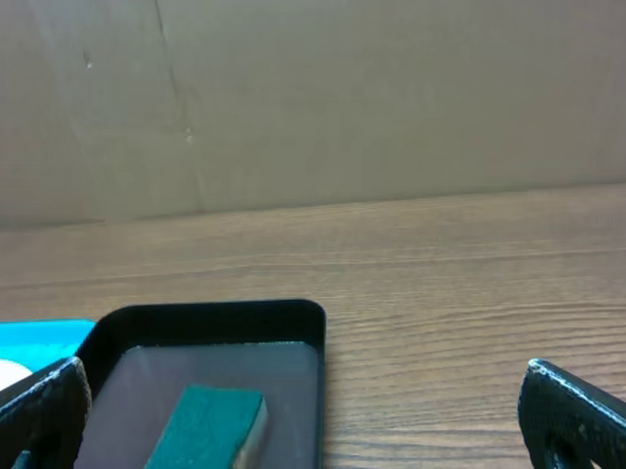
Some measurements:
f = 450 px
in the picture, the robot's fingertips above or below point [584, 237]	Below.
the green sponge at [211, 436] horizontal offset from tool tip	Left: 54 mm.
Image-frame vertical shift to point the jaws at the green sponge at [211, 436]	Down.
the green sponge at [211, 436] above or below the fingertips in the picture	Below.
